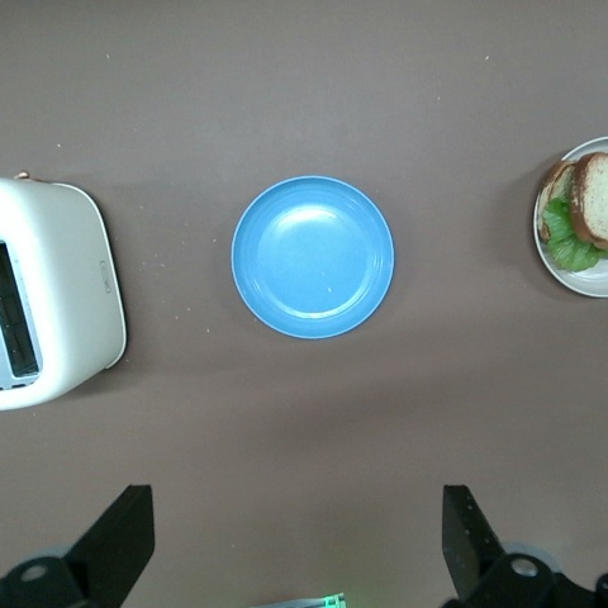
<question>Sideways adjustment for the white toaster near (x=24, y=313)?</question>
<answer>11.0 inches to the left</answer>
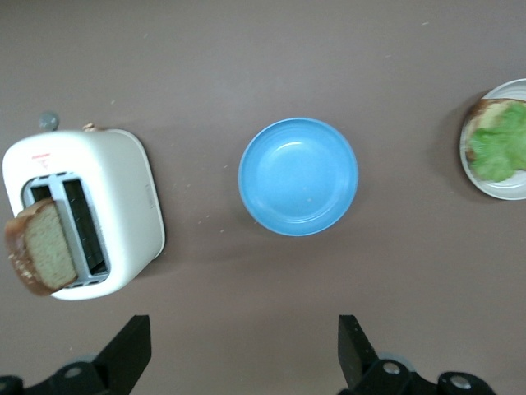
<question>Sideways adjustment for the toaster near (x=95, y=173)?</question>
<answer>8.0 inches to the left</answer>
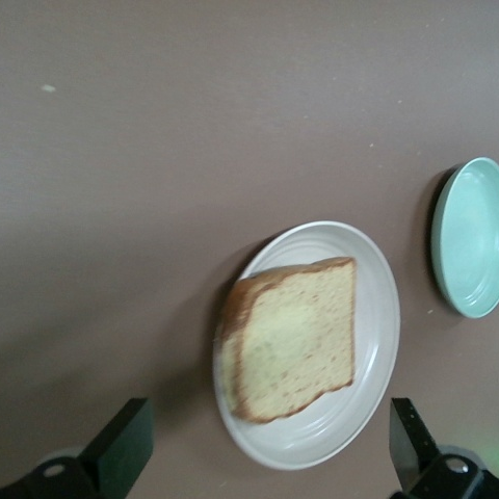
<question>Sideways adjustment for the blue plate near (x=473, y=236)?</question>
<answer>9.6 inches to the right</answer>
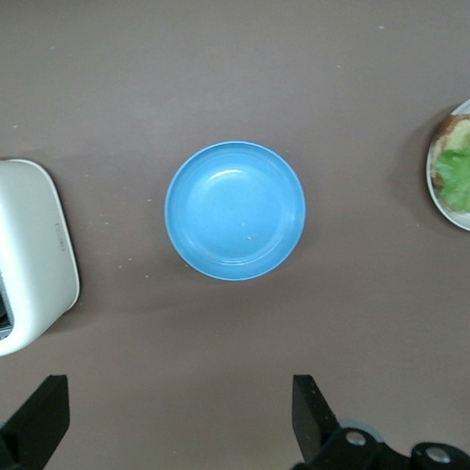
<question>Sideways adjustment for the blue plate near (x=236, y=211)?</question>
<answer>2.1 inches to the right</answer>
